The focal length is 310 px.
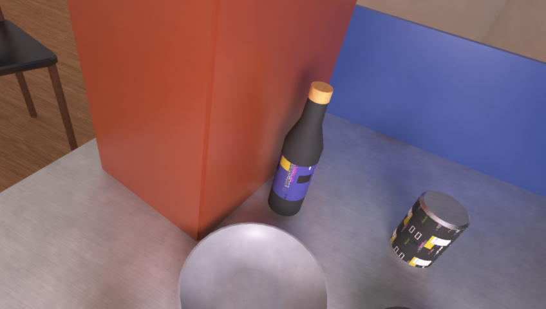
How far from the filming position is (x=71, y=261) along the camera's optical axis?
395 millimetres

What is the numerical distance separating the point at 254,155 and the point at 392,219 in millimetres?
293

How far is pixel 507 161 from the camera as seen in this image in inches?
28.07

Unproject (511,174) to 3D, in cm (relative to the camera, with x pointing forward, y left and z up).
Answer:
(72.4, -56.4, -4.8)

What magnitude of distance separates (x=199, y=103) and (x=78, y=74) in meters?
1.965

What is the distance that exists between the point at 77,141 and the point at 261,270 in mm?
1358

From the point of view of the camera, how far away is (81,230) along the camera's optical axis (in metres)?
0.431

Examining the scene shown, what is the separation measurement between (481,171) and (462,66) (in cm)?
27.2

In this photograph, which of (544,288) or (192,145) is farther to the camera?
(544,288)

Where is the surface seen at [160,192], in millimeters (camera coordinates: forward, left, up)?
(446, 165, -56)

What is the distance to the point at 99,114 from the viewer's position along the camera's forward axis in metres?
0.439

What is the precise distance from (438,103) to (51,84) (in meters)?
1.959

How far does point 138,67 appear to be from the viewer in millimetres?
339

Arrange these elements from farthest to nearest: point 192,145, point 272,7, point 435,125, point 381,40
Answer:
1. point 435,125
2. point 381,40
3. point 192,145
4. point 272,7

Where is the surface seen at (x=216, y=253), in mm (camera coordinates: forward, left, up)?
(425, 78, -138)

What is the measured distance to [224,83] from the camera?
308 millimetres

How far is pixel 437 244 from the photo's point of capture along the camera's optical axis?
17.69 inches

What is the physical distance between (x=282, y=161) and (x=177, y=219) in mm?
178

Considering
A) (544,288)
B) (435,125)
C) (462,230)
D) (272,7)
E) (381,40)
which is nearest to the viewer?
(272,7)

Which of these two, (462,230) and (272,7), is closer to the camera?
(272,7)

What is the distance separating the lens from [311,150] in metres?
0.436

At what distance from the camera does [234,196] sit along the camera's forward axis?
0.481 meters

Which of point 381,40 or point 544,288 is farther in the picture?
point 381,40
